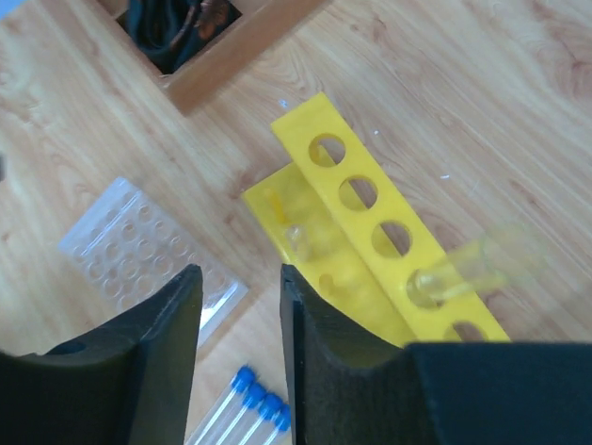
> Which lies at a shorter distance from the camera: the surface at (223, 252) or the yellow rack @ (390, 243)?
the yellow rack @ (390, 243)
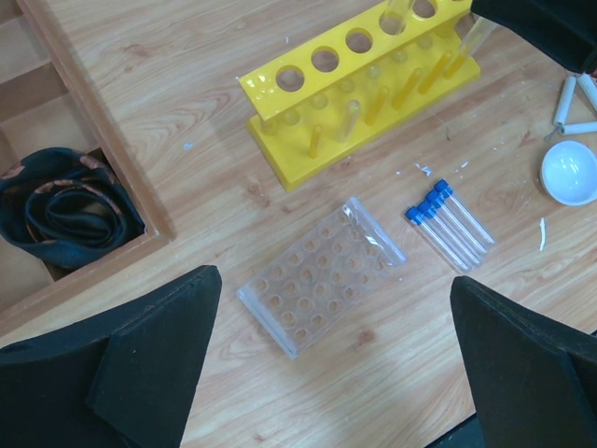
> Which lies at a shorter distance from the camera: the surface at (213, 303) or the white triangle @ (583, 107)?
the surface at (213, 303)
